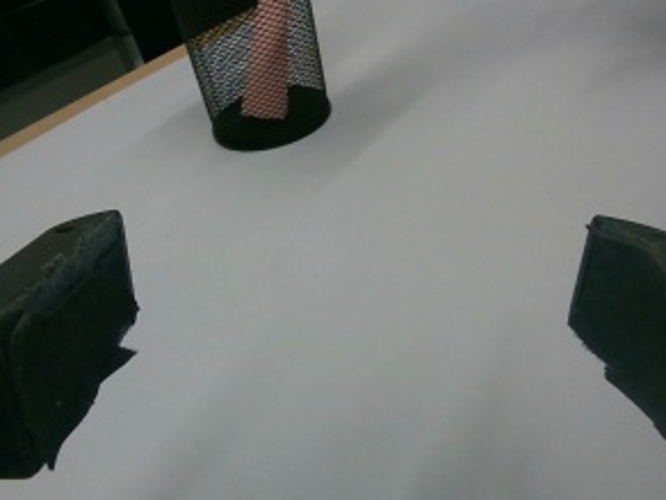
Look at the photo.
Q1. Which one is more in the foreground, the point at (370, 268) or the point at (94, 39)?
A1. The point at (370, 268)

Q2. What's the distance from my viewpoint to the point at (336, 425)?
A2. 16.2 cm

Q3. i need the depth for the point at (605, 471)
A3. 13.8 cm

Q4. Looking at this photo, what's the depth of the point at (543, 46)?
A4. 36.0 cm

Q5. Give the depth of the point at (304, 108) relative to the camera.
A5. 31.3 cm

Q6. Tell me the distance from the viewpoint to the point at (327, 268).
A6. 22.1 cm

